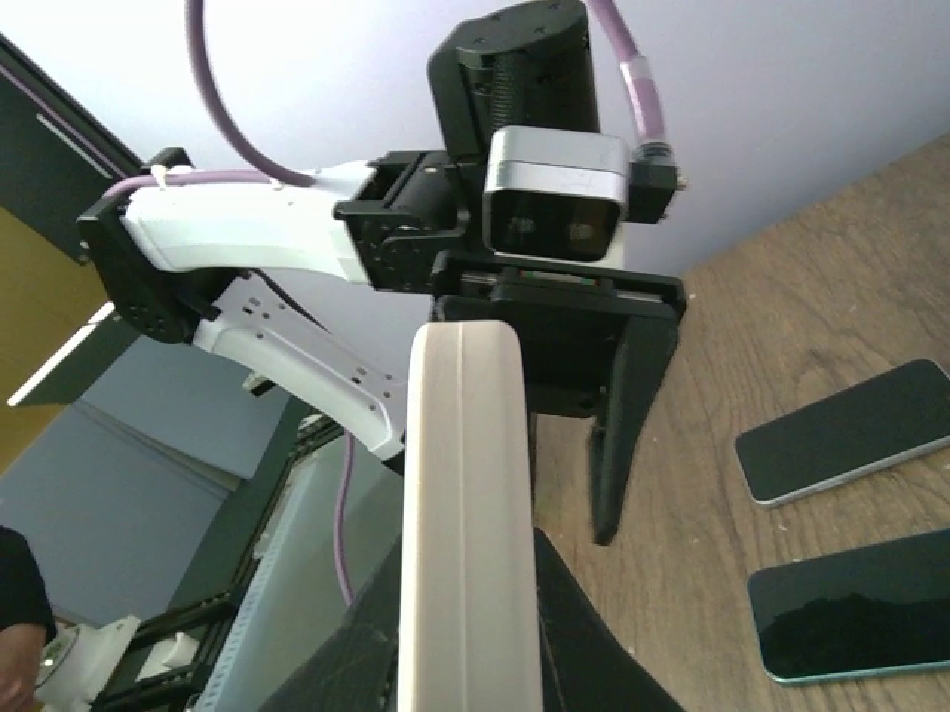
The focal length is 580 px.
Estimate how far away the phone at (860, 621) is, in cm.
32.2
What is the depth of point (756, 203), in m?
0.682
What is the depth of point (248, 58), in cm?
64.0
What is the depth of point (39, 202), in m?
0.807
